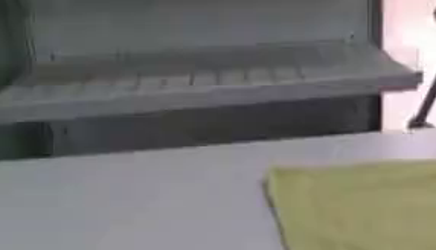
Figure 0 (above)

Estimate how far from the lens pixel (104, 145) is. ~1.41 m.
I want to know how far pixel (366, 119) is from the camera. ~1.40 m.
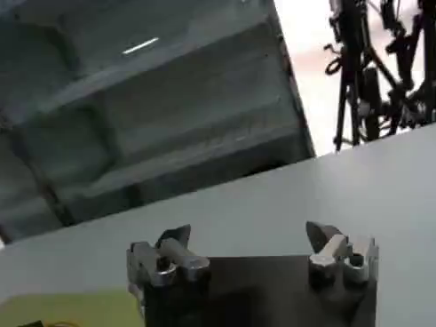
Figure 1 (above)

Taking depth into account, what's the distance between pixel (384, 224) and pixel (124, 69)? ~0.96 m.
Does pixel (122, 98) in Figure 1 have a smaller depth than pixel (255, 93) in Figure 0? No.
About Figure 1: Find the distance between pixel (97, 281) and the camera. ~0.43 m.
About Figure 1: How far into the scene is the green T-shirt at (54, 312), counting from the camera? ~0.39 m.
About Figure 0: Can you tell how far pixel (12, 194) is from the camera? ~0.49 m.
